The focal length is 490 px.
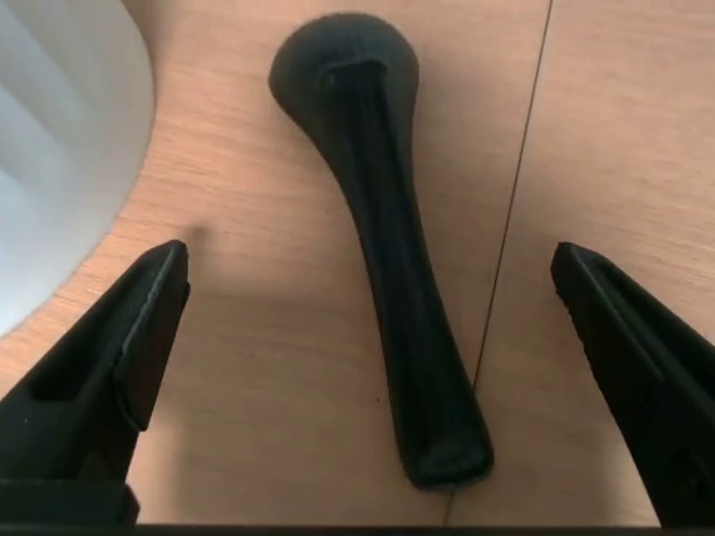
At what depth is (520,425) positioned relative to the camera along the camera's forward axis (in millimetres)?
144

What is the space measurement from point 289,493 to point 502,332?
0.08 metres

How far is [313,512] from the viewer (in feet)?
0.45

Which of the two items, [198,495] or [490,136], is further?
[490,136]

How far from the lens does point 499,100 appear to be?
0.640ft

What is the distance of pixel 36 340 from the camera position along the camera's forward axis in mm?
155

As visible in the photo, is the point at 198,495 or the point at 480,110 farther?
the point at 480,110

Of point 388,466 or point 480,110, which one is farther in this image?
point 480,110

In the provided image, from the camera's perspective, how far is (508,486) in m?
0.14

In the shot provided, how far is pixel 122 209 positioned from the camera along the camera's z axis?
0.17m

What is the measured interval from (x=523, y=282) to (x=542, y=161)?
51 mm

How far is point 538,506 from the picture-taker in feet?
0.45

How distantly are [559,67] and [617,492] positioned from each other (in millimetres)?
156

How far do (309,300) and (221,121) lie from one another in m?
0.09

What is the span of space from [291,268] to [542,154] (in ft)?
0.34

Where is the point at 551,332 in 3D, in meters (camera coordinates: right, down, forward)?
(0.061, 0.020, 0.154)

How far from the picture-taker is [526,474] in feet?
0.46

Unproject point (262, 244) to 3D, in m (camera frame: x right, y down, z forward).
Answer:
(-0.033, -0.008, 0.168)

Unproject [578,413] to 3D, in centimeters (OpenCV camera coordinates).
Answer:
(6.5, 4.3, 14.5)

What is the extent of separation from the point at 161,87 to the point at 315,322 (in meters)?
0.12

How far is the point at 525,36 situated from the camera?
0.691 ft
